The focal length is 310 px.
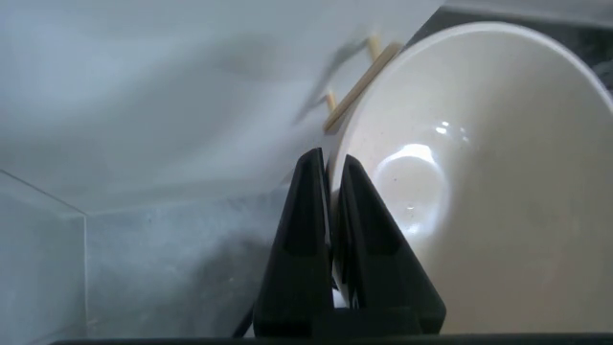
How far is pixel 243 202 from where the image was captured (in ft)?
2.82

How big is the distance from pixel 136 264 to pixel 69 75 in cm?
60.1

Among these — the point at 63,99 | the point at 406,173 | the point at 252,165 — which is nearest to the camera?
the point at 406,173

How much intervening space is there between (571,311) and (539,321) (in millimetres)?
14

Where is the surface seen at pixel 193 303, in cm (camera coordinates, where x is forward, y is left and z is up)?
(75.2, 26.9, -30.6)

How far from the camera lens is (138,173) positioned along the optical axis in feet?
1.54

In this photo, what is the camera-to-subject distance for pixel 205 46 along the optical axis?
0.24 metres

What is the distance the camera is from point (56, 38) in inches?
8.20

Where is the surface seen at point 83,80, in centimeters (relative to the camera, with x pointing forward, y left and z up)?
(24.9, 17.8, 7.7)

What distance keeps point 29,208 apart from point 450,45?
2.082 ft

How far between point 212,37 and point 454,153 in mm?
191

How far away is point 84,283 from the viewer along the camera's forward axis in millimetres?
687

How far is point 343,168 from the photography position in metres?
0.10

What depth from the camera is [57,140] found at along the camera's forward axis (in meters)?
0.33

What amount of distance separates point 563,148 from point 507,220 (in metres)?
0.04

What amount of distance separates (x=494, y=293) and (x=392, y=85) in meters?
0.12

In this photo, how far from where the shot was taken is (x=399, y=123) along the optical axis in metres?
0.15

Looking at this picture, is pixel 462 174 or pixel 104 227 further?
pixel 104 227

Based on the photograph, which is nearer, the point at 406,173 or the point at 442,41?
the point at 442,41

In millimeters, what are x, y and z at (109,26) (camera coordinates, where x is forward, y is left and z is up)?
(208, 131, 101)

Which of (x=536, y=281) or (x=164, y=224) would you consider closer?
(x=536, y=281)

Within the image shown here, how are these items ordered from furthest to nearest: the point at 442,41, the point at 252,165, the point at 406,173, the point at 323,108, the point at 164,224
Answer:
1. the point at 164,224
2. the point at 252,165
3. the point at 323,108
4. the point at 406,173
5. the point at 442,41

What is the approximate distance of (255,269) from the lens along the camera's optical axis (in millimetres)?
825
